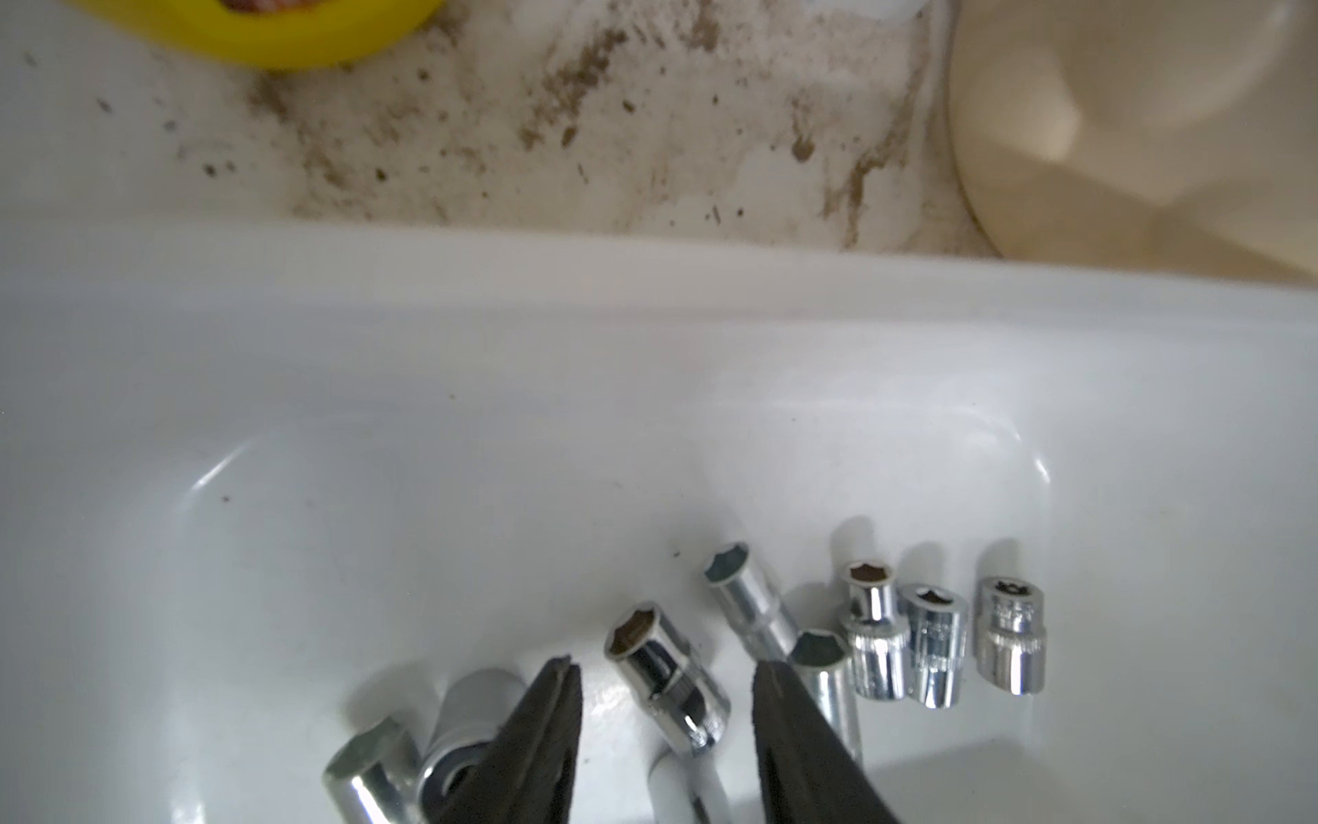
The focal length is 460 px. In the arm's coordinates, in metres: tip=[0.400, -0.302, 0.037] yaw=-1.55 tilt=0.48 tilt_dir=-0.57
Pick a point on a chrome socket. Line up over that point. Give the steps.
Chrome socket: at (666, 682)
Spot straight below the gripper: (655, 659)
Error right in the image ≈ 0.002 m
Error up in the image ≈ -0.005 m
Image right, in the arm's axes = (cos(yaw), sin(yaw)) = (cos(-1.55), sin(-1.55)) = (0.021, -1.000)
Image up, in the arm's axes = (-sin(yaw), cos(yaw)) = (1.000, 0.021)
Move = error right · image right + error up · image up = 0.002 · (0.021, -1.000) + (-0.005) · (1.000, 0.021) = (-0.005, -0.002) m
Goal = tip + move = (0.400, -0.302) + (-0.005, -0.002) = (0.395, -0.304) m
Length of the move = √((-0.005)² + (-0.002)²) = 0.005 m
Lined up before the move (within 0.02 m)? 0.005 < 0.02, so yes
